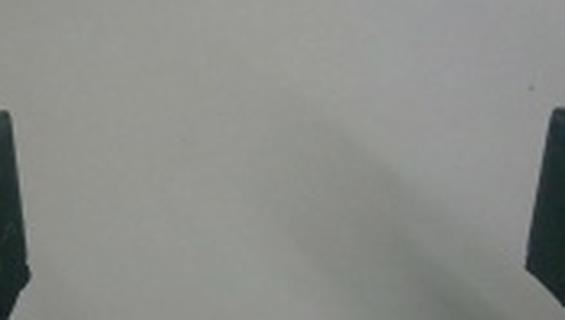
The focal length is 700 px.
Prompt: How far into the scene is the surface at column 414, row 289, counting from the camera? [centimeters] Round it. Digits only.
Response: 15

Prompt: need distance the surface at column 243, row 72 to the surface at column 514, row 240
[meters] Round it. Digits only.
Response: 0.08

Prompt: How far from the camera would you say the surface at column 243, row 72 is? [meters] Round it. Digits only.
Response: 0.19

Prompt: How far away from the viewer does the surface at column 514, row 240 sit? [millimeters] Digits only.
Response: 148

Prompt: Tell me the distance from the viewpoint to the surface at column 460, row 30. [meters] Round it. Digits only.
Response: 0.18

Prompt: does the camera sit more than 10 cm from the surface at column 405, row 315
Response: yes

